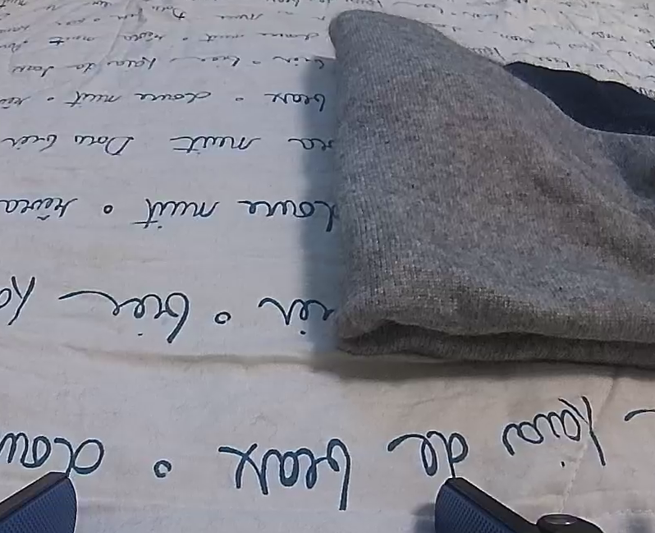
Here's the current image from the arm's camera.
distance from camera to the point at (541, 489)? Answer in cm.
15.9 cm.

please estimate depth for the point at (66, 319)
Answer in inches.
Around 7.9 in.

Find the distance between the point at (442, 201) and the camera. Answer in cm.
21.8 cm.

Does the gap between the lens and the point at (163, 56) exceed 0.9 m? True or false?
false

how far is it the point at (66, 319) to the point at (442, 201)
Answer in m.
About 0.140 m, straight-line.

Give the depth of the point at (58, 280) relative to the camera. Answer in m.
About 0.218 m from the camera.

